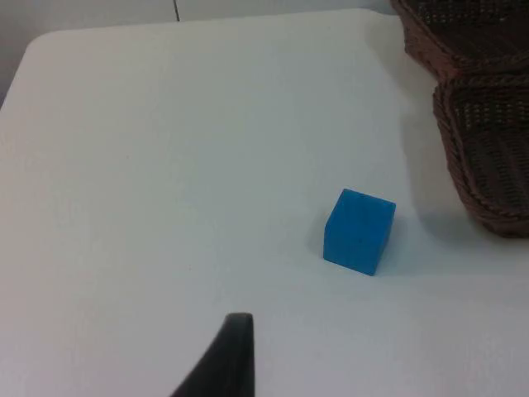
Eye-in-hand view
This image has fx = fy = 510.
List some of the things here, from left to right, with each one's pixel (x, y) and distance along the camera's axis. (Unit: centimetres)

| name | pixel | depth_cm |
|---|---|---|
| blue cube | [357, 230] | 42.9 |
| brown wicker basket | [450, 38] | 65.9 |
| brown wicker basket | [483, 121] | 54.6 |

